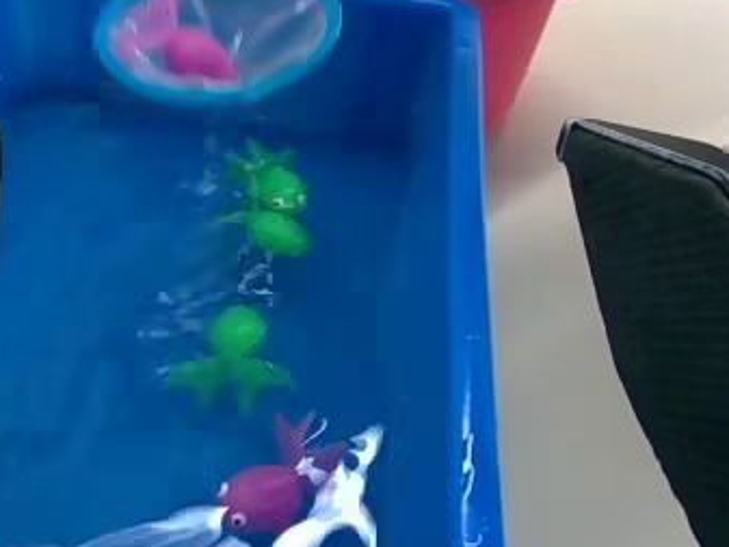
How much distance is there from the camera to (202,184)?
298 millimetres

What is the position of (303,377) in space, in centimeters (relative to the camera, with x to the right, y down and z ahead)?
(-1.8, 2.9, 24.5)

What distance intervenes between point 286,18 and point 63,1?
102 millimetres

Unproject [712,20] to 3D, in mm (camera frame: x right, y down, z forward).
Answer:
(189, -139, 480)

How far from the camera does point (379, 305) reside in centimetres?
26.9

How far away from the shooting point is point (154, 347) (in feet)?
0.805

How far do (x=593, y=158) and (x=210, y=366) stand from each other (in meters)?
0.168

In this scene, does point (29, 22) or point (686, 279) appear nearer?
point (686, 279)

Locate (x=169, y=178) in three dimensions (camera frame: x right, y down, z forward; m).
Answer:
(-0.071, -0.034, 0.300)

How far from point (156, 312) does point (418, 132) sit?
116 mm

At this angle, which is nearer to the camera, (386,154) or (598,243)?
(598,243)

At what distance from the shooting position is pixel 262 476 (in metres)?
0.217

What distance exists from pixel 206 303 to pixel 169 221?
0.131 ft

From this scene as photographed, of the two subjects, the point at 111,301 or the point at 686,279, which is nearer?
the point at 686,279

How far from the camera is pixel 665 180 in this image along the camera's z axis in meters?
0.082

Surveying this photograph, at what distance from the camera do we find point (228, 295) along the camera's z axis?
263mm

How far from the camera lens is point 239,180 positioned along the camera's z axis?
11.90 inches

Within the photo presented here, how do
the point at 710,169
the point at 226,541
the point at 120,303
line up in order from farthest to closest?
1. the point at 120,303
2. the point at 226,541
3. the point at 710,169

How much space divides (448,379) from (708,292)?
11.3 cm

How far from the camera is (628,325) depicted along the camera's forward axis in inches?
3.55

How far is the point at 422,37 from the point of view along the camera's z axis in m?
0.298

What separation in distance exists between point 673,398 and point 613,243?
18 millimetres

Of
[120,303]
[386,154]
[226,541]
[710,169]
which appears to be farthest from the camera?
[386,154]
